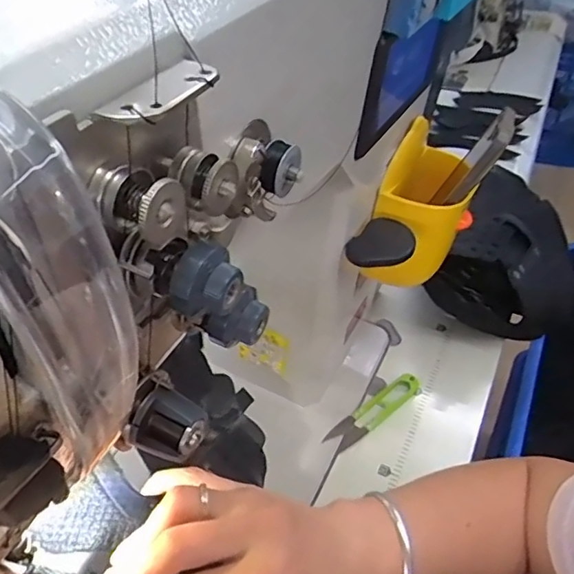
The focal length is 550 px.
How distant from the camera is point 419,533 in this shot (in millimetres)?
343

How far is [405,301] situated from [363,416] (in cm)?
15.6

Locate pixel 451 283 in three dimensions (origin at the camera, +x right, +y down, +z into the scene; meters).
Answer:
(0.165, -0.003, 0.556)

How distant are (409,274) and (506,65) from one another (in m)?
0.965

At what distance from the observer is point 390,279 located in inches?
19.61

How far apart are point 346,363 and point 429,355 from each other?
0.091 metres

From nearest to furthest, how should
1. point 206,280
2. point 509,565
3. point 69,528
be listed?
point 206,280
point 69,528
point 509,565

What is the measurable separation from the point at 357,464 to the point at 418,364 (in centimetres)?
14.1

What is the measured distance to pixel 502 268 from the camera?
57.7 cm

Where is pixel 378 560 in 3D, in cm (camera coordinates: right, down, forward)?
(4.9, 14.7, 29.7)

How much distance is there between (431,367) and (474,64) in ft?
2.807

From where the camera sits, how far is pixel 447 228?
453mm

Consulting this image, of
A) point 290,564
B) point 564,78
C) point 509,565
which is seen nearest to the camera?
point 290,564

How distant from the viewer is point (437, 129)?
1010 millimetres

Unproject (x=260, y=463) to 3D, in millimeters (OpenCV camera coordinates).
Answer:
(-18, 122, 382)

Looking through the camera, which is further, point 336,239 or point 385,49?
point 336,239

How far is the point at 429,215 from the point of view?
43.9cm

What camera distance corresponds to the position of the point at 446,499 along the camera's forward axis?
1.198 ft

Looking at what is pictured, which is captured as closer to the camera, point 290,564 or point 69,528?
point 290,564

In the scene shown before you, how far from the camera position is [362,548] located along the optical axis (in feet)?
0.967

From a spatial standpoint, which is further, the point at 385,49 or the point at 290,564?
the point at 385,49

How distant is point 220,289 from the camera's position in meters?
0.154

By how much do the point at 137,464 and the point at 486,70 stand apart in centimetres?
112.1
